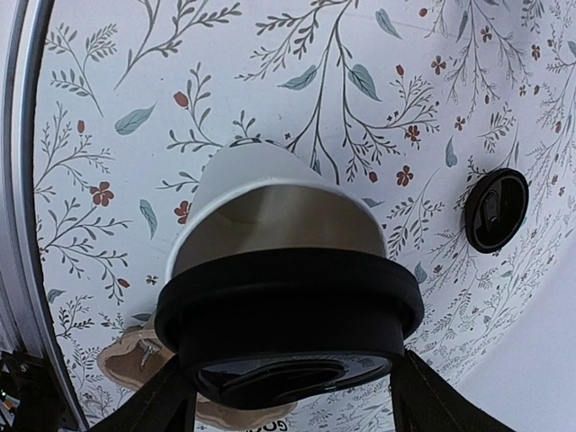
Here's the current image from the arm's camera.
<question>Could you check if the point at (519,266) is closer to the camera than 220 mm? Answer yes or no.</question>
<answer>no</answer>
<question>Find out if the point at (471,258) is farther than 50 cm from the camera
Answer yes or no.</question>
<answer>no</answer>
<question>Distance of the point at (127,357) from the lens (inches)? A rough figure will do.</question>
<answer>9 in</answer>
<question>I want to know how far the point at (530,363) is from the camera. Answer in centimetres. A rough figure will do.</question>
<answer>41 cm</answer>
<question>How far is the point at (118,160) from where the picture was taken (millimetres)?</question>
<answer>178 mm</answer>
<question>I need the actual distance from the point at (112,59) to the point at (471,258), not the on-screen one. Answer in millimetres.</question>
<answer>383 mm</answer>
